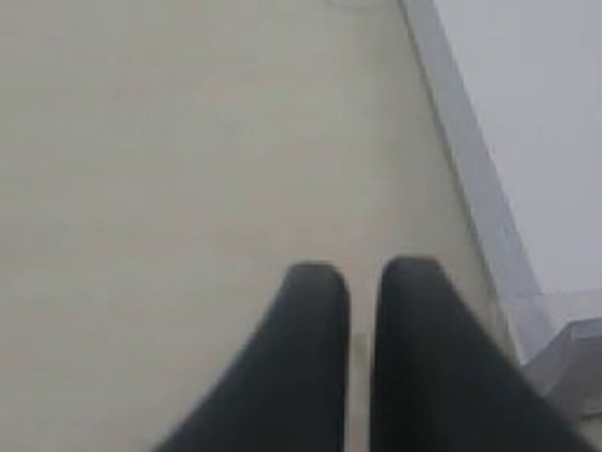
the spot at column 43, row 314 camera depth (inches) = 16
the spot at column 361, row 244 observed depth (inches) = 16
the spot at column 572, row 92 vs the spot at column 441, row 425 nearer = spot at column 441, row 425
Euclidean the spot at column 490, row 221–the spot at column 118, row 265 (inches) = 5
sensor-to-spot at column 118, row 265 distance (inches) = 17
direct distance the spot at column 361, row 244–the spot at column 43, row 314 (inches) = 4
